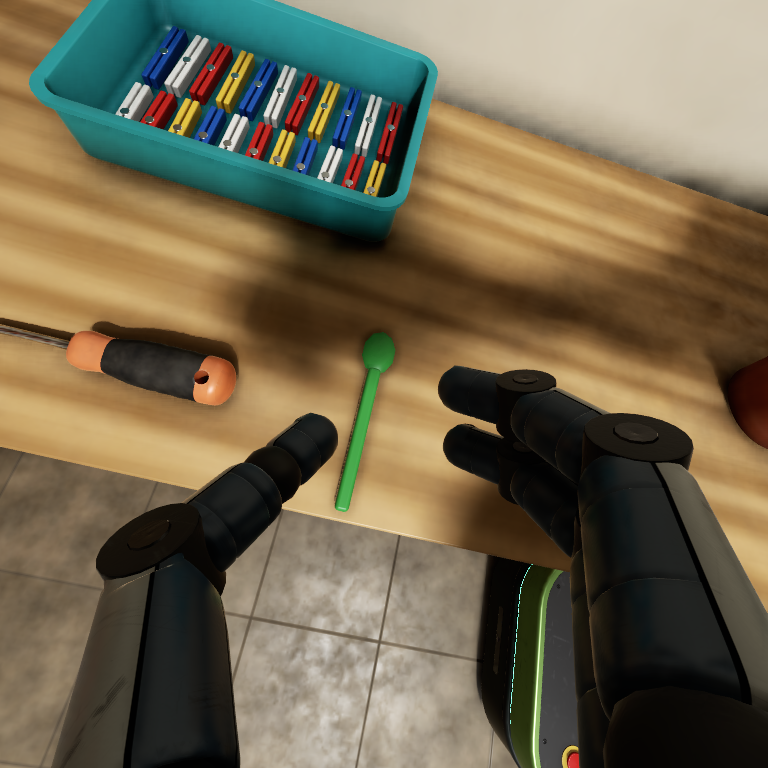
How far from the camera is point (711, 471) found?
0.987 feet

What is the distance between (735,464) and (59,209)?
595mm

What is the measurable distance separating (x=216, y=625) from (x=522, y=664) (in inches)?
37.28

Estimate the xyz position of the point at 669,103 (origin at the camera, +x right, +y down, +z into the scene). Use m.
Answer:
(0.287, -0.281, 0.351)

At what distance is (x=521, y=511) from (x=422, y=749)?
3.235 feet

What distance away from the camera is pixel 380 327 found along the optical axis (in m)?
0.286

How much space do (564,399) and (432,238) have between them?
0.896 feet

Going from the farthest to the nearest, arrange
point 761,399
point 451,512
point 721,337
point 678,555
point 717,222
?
point 717,222 > point 721,337 > point 761,399 > point 451,512 > point 678,555

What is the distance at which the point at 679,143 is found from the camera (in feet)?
1.254

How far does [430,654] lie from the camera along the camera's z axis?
0.910 metres

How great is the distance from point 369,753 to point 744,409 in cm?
106.1

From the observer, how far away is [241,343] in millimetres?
263

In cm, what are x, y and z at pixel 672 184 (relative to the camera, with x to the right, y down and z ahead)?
(33.0, -22.8, 40.1)

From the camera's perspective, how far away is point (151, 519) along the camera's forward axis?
3.19 inches

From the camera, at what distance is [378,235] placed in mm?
296

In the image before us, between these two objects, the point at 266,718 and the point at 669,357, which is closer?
the point at 669,357

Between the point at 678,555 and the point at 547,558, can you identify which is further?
the point at 547,558

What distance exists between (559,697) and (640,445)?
0.938m

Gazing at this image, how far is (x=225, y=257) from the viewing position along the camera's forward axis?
280mm

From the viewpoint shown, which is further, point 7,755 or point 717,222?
point 7,755

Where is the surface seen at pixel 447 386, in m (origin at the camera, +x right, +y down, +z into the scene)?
(0.020, 0.001, 0.113)

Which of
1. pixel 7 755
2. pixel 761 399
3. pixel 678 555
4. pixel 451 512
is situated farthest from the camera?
pixel 7 755

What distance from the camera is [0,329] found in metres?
0.226
